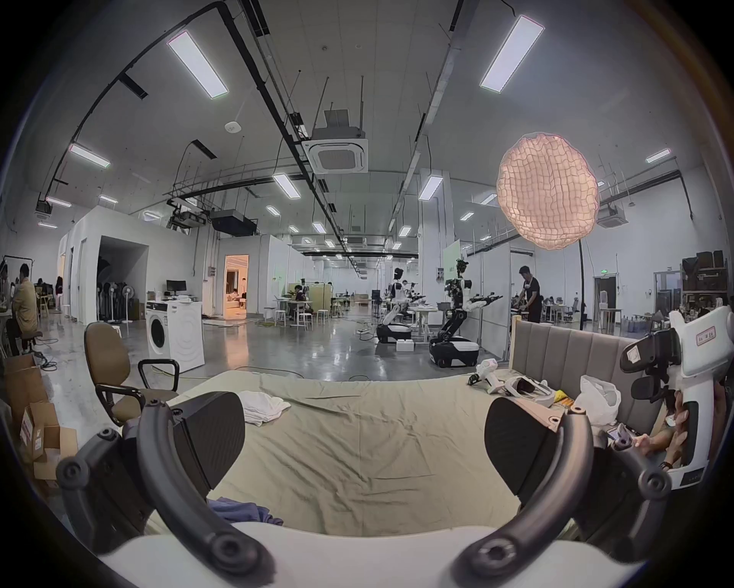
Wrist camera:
How much farther off is the surface at <186, 271> than the surface at <462, 368> in m? Just the number.
Answer:
2.93
How much farther off is the surface at <420, 147> than the surface at <215, 389> in m? Just the number.
Answer:
3.07
How much farther off is the surface at <398, 125> than the surface at <529, 342> in m? Just the number.
Answer:
3.10
How much distance lies between the surface at <462, 368> and the surface at <186, 271>, point to point in m? Just the number.
Answer:
8.17
Estimate depth: the surface at <517, 144>. Use m. Just the number.
Answer:
1.03
What's the straight distance from the surface at <517, 144> over to the surface at <215, 389> in m? Just the number.
Answer:
2.41
